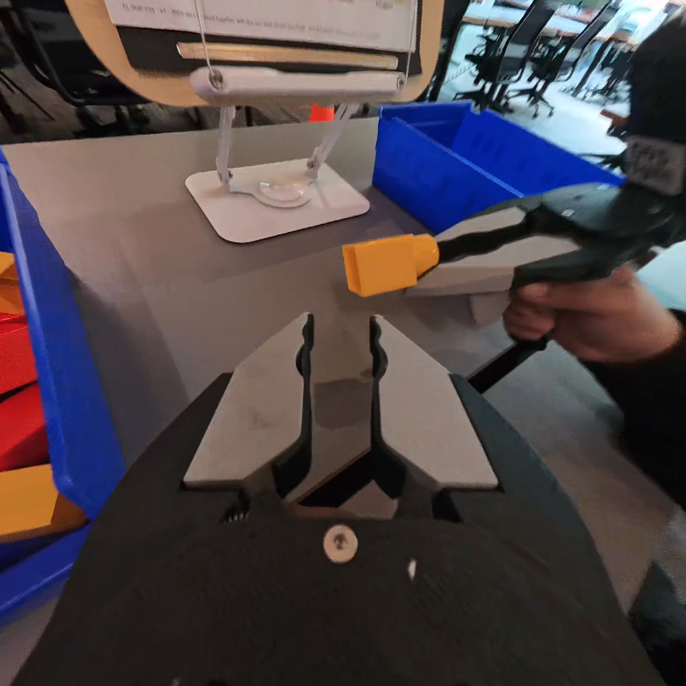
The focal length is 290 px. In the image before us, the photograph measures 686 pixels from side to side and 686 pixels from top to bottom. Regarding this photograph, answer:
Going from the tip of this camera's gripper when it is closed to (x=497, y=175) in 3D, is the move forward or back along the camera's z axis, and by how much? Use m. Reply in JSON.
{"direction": "forward", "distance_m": 0.339}

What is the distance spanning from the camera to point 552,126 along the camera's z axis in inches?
133.20

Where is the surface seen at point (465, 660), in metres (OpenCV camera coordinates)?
(0.016, 0.042, 0.038)

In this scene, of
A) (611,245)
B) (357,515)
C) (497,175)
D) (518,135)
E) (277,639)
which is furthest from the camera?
(497,175)

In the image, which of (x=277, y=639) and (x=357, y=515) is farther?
(x=357, y=515)

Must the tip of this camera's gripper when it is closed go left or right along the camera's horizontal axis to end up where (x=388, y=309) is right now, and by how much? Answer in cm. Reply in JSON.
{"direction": "right", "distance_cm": 5.1}

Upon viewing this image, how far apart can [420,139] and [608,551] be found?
0.45 metres

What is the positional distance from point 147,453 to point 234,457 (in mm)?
22

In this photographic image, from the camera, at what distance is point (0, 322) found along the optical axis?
204 mm

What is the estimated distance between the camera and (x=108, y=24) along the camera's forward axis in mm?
193

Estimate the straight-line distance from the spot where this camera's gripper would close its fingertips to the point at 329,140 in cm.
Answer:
35.4

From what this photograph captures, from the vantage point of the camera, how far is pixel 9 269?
0.20 meters

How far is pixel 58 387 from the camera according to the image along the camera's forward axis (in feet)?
0.41

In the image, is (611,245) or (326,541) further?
(611,245)

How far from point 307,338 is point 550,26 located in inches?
190.51

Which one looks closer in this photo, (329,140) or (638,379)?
(638,379)

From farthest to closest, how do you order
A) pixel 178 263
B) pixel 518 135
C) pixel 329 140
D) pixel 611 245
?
pixel 518 135 > pixel 329 140 > pixel 178 263 > pixel 611 245

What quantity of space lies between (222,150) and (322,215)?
0.14m

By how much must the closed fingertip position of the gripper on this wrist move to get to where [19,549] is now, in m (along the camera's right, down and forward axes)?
(-0.184, 0.133, 0.012)

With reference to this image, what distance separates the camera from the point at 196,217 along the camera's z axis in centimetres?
35.9

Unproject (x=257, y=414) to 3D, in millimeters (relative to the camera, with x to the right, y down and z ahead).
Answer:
(-23, 20, 79)

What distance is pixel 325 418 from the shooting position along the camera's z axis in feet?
0.78

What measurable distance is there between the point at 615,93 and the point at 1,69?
6956 mm

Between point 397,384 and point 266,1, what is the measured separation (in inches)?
12.84

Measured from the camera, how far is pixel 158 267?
0.30 m

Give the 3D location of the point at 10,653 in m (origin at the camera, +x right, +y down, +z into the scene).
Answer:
(-0.165, 0.155, 0.143)

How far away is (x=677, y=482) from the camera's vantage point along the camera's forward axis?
0.23 metres
